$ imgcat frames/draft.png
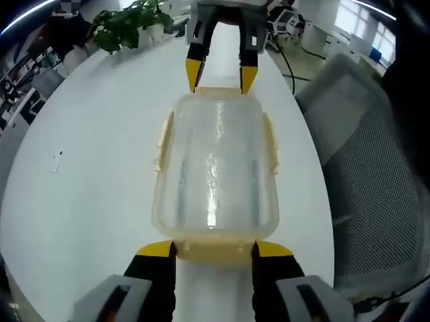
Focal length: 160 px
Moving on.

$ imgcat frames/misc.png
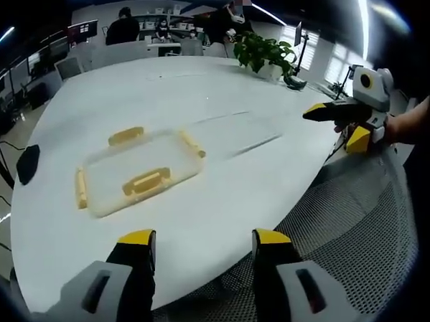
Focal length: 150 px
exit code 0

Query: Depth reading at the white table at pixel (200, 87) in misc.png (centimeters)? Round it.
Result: 45
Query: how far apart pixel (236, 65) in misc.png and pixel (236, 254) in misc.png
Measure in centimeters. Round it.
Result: 113
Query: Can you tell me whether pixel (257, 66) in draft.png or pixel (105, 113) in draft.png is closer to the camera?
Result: pixel (257, 66) in draft.png
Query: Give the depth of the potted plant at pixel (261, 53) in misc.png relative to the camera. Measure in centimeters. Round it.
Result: 65
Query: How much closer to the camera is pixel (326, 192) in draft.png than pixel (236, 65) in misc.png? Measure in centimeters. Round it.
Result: 72
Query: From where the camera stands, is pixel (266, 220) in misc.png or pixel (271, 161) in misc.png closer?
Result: pixel (266, 220) in misc.png
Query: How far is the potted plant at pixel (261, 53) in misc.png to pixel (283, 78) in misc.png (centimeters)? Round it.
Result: 31
